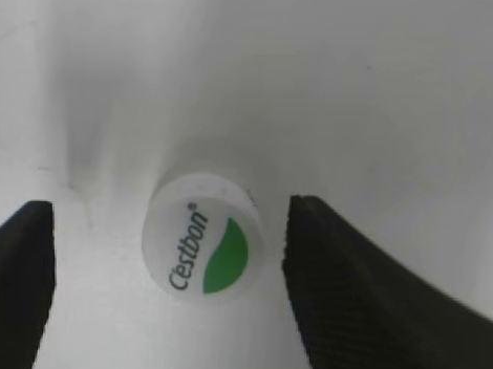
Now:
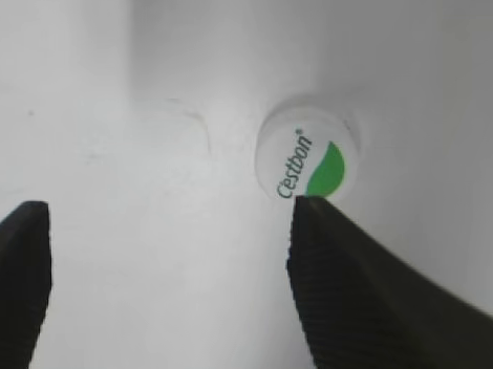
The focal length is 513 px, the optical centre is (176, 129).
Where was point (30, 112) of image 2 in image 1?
out of view
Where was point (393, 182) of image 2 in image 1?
hidden
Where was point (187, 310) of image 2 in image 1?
out of view
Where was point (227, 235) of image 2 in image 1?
[115, 329]
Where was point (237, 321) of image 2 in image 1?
out of view
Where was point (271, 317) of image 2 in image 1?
out of view
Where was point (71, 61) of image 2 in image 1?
out of view
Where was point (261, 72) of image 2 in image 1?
[147, 135]
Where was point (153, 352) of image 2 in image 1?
out of view
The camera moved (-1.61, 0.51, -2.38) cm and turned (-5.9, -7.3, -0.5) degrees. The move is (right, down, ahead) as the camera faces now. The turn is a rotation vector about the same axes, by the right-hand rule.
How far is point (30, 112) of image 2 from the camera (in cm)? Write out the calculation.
In image 1: out of view, so can't triangulate
Estimated depth ≈ 17.7 cm
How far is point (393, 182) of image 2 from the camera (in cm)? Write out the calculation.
In image 1: hidden, so can't triangulate
Estimated depth ≈ 15.7 cm
